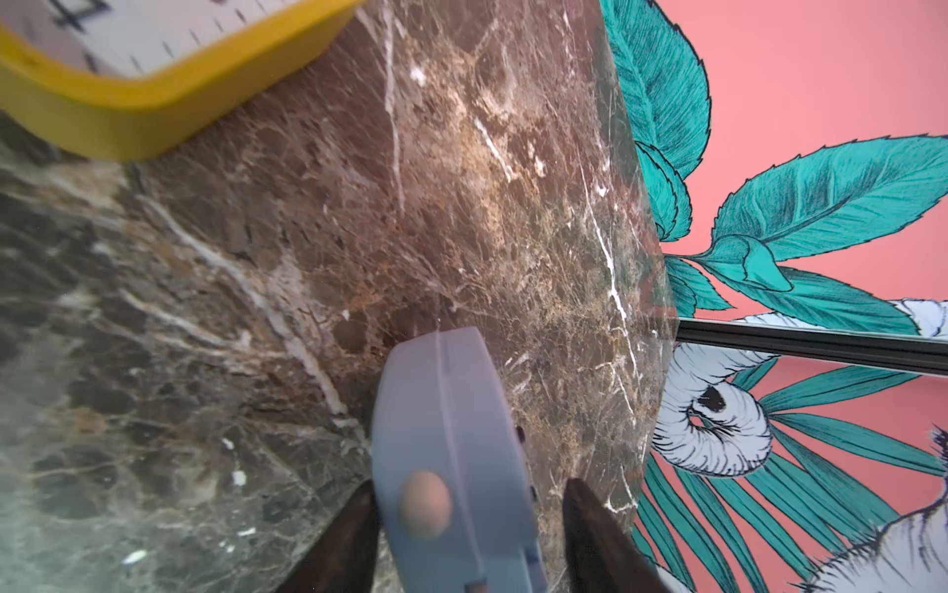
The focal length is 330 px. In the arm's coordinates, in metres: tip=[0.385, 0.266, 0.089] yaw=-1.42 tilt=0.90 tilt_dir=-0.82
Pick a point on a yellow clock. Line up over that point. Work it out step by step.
Yellow clock: pixel (97, 63)
Spot straight below the gripper: (471, 494)
Gap right in the picture ≈ -0.073 m
Gap up in the picture ≈ 0.095 m
Picture right, in the arm's axes = (cos(yaw), sin(yaw)) = (cos(-1.42), sin(-1.42)) = (0.150, -0.989)
Picture up, in the arm's axes = (-sin(yaw), cos(yaw)) = (0.989, 0.150)
Move = gap right · picture right + gap up · picture up = -0.073 · (0.150, -0.989) + 0.095 · (0.989, 0.150) = (0.083, 0.086) m
New position = tip + move = (0.385, 0.266) + (0.083, 0.086) = (0.468, 0.352) m
Distance to move = √(0.083² + 0.086²) = 0.120 m
Lined up to begin with (within 0.02 m)? 0.120 ≥ 0.02, so no
